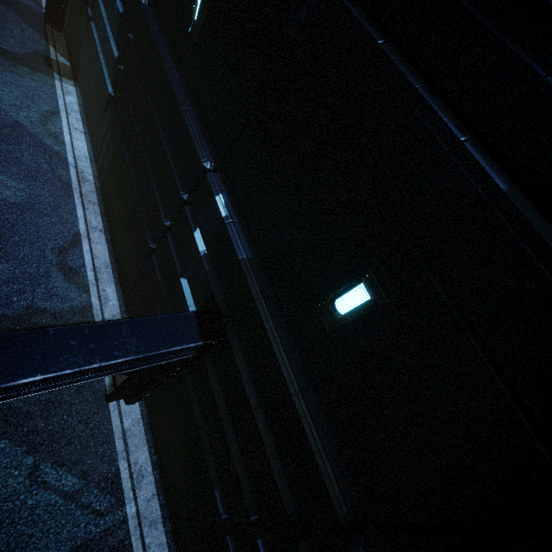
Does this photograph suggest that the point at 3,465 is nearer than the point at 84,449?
Yes

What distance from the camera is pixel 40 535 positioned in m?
5.53

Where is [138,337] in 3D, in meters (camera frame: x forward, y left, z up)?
(3.82, 1.90, -0.85)

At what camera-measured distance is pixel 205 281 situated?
17.5ft

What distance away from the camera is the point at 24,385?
2.95m

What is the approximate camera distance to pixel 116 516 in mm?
6355

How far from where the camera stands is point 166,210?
6.38 m

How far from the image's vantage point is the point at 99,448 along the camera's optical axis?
22.2 ft

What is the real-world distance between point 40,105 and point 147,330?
40.8ft

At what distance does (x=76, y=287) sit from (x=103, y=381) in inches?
115

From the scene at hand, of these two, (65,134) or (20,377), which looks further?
(65,134)

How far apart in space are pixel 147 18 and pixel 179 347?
330 inches

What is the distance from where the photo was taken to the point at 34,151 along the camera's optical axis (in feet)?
31.5

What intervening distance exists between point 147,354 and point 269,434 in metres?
2.23

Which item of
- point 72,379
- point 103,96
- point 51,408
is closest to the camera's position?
point 72,379

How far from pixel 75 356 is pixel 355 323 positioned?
11.1 ft

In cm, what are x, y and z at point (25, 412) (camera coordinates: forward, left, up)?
(626, 568, -310)

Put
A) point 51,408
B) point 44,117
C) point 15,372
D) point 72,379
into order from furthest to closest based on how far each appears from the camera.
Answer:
point 44,117 → point 51,408 → point 72,379 → point 15,372

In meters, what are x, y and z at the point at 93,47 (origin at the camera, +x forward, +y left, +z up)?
(10.19, 6.73, 8.45)

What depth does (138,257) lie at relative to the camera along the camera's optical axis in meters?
8.08

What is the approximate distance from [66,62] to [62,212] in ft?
29.9

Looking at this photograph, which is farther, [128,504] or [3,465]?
[128,504]

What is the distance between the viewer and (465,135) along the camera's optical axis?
2.51 meters
